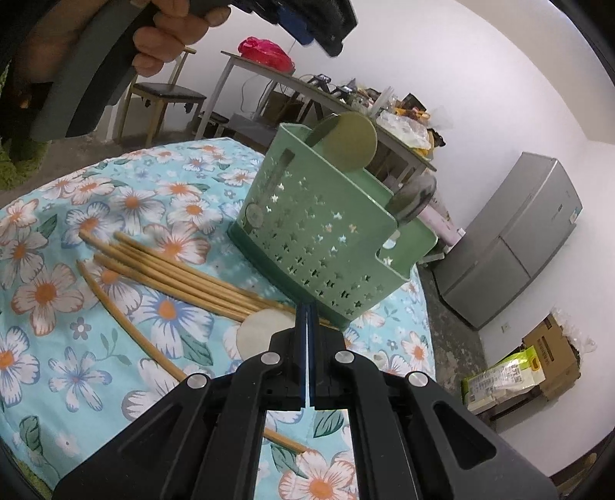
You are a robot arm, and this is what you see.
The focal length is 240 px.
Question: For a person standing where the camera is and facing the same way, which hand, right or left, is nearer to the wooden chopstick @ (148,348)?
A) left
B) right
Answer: A) left

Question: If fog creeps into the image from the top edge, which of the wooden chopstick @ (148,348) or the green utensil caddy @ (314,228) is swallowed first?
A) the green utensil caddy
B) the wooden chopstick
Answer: A) the green utensil caddy

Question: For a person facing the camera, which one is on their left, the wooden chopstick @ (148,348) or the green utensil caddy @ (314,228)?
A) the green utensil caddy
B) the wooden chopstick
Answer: A) the green utensil caddy

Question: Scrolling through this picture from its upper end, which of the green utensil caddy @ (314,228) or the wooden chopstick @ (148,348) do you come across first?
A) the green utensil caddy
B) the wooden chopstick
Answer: A) the green utensil caddy

